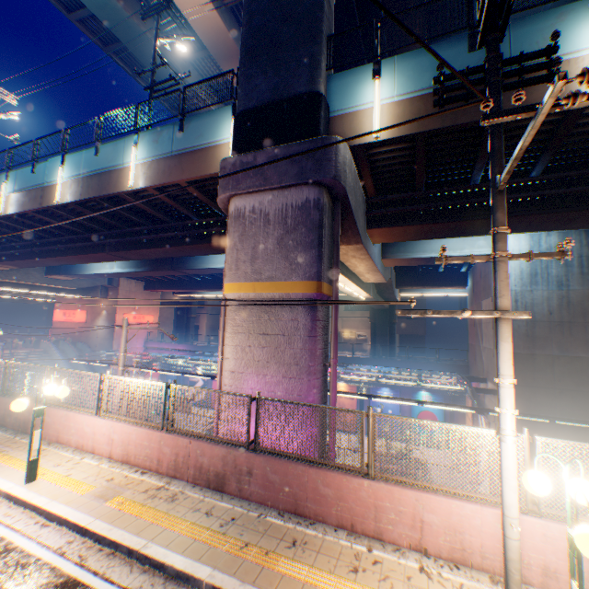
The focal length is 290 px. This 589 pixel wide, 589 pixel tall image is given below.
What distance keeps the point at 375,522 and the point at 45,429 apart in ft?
33.1

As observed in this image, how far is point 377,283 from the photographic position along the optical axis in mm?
24578

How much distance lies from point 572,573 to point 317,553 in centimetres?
347

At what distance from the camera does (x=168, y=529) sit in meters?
5.46

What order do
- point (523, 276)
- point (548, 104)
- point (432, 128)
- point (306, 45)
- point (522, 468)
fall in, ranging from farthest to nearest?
point (523, 276) > point (306, 45) > point (432, 128) > point (522, 468) > point (548, 104)

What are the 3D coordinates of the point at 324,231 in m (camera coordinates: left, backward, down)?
(-0.85, -8.38, -1.79)

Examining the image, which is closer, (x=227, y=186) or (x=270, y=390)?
(x=270, y=390)

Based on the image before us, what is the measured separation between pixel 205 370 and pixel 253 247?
2937 cm

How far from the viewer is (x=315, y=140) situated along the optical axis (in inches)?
334

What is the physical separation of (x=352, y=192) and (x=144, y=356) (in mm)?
22491

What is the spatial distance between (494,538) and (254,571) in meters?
3.86

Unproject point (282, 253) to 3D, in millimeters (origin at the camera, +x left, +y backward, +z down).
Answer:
(361, -8562, -1191)

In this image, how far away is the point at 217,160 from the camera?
35.7 ft

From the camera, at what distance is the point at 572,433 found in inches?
508

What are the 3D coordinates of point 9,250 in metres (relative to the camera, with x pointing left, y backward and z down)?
(21.38, -22.11, -3.28)

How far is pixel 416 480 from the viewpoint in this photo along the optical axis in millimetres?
5578

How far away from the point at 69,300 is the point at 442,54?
47033 mm

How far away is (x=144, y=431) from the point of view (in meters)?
7.73

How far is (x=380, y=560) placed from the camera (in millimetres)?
4914

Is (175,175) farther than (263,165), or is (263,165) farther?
(175,175)

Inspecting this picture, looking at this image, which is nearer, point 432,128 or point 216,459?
point 216,459

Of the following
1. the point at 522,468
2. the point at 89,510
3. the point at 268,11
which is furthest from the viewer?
the point at 268,11

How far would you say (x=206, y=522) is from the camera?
5703 millimetres
